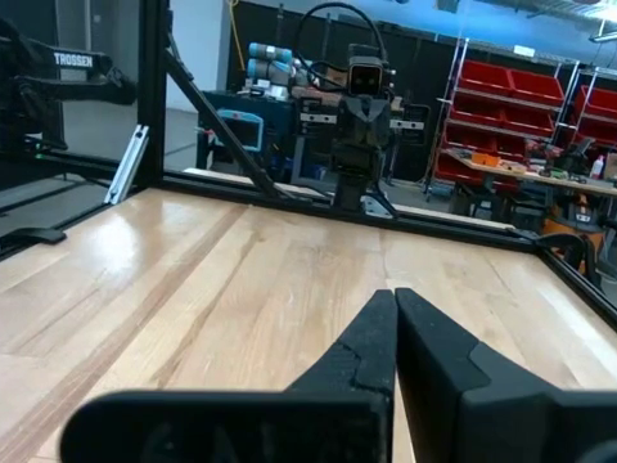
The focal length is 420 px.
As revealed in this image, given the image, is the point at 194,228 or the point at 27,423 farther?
the point at 194,228

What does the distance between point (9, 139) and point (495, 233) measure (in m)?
0.89

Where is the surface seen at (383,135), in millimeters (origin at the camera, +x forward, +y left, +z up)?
(550, -102, 128)

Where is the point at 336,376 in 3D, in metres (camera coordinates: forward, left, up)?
(0.061, -0.004, -0.021)

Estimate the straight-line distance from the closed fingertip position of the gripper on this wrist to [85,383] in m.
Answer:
0.29

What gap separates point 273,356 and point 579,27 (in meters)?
5.04

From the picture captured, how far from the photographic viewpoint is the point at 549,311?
1.710ft

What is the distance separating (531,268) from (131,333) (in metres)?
0.60

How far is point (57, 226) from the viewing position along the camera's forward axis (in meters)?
0.56

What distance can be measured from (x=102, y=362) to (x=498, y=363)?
346 mm

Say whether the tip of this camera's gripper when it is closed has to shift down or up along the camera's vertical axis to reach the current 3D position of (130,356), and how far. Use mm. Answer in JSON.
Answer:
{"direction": "down", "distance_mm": 82}

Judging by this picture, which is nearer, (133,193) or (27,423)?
(27,423)

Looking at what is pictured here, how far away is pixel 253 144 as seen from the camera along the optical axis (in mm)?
2590

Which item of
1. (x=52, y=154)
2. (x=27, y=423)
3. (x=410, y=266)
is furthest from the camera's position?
(x=52, y=154)

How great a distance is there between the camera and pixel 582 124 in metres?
3.54

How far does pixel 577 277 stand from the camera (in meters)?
0.61

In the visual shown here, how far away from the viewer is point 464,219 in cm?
84.3

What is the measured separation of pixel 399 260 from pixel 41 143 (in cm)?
66.8

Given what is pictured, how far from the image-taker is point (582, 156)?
309.3 cm

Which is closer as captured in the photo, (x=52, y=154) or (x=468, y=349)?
(x=468, y=349)

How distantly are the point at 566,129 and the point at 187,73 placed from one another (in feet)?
12.92

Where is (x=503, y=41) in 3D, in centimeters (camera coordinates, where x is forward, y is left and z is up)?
(406.8, -199.8, 194.5)

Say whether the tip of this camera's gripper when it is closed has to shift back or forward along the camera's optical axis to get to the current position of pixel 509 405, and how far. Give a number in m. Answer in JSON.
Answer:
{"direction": "back", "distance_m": 0.065}

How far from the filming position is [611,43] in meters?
3.91

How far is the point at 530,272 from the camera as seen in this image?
25.40 inches

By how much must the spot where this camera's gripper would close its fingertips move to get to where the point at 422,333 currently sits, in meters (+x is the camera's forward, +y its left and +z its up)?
(-0.031, 0.000, 0.000)

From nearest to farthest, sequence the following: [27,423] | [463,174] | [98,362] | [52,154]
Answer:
[27,423]
[98,362]
[52,154]
[463,174]
